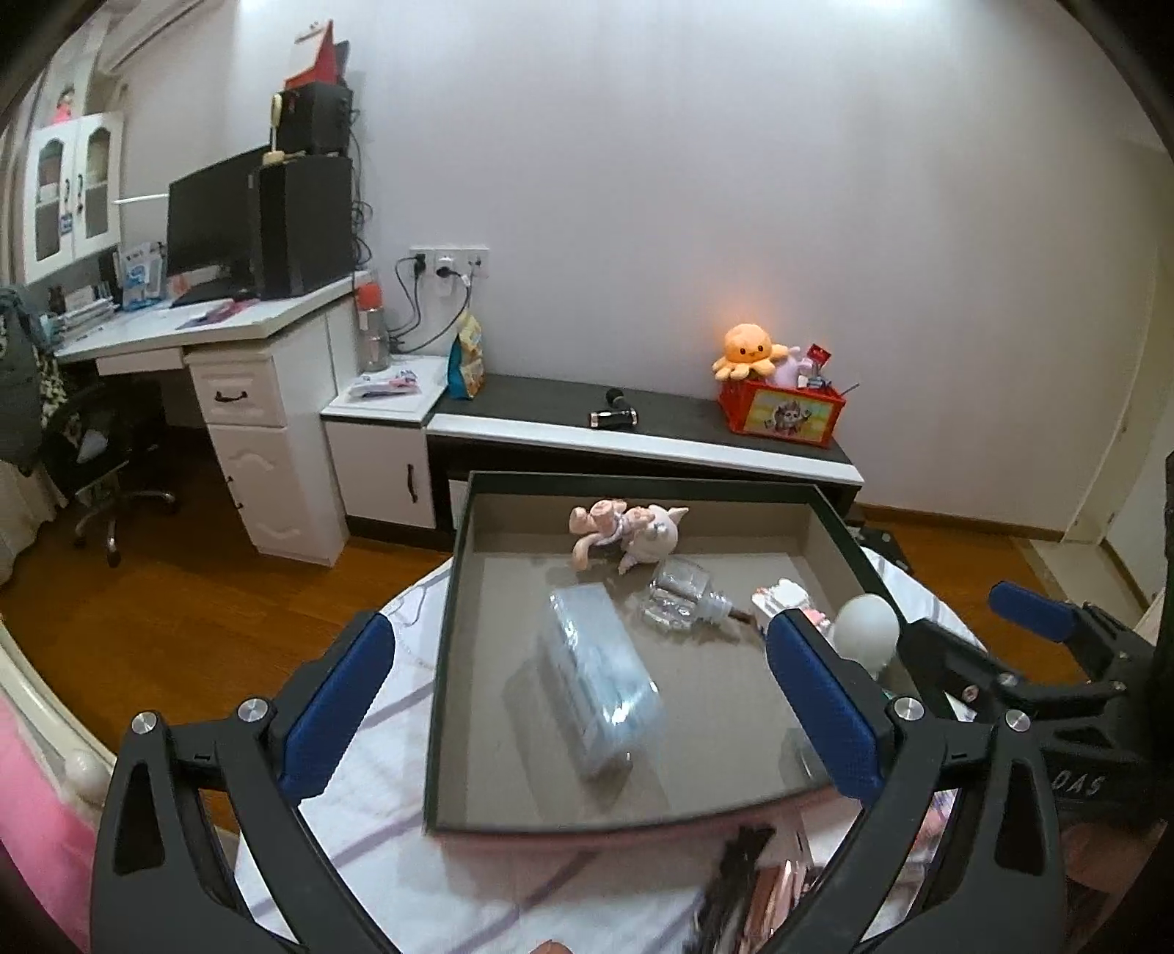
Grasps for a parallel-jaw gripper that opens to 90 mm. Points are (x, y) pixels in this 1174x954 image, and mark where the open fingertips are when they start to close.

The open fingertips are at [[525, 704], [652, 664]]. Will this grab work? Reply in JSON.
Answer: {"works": true}

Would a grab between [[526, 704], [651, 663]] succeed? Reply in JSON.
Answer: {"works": true}

